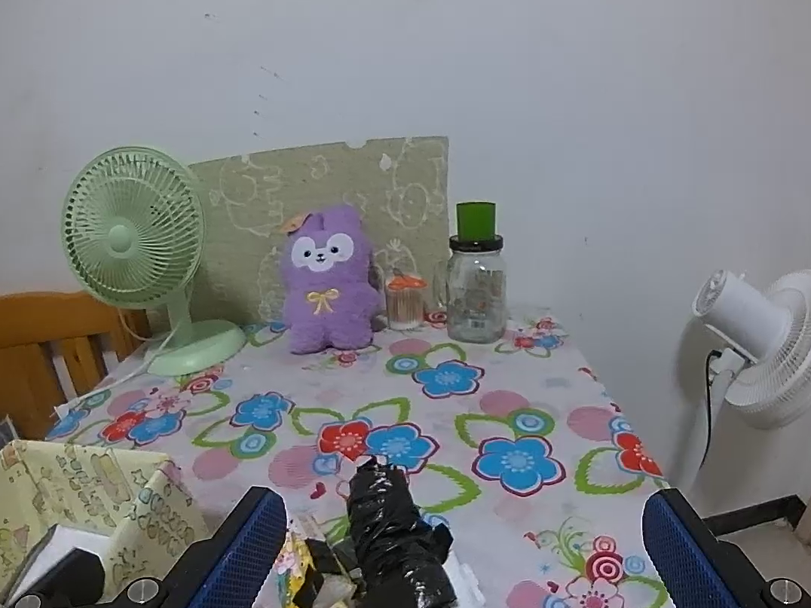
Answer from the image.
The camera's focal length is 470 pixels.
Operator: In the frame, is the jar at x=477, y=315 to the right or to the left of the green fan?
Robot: Right.
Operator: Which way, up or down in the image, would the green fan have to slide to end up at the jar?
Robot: Down.
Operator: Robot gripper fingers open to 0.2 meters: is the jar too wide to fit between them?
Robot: Nope.
